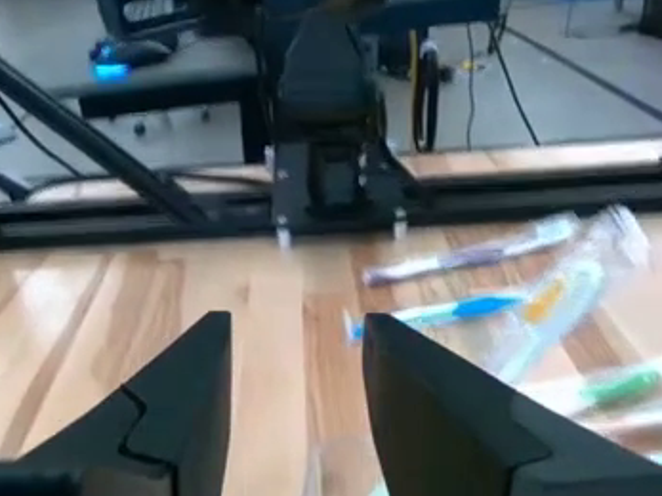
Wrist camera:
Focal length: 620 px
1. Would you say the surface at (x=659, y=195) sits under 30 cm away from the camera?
no
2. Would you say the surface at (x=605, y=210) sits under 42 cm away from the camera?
no
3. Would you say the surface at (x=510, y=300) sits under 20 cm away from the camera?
no
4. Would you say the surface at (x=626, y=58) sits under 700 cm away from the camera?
yes
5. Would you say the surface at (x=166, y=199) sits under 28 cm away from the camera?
no
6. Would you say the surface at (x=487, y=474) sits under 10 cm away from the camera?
yes
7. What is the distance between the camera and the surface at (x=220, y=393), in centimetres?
Estimated at 8.5 cm.
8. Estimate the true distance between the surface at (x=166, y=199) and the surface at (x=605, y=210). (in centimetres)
It's about 39.9 cm.
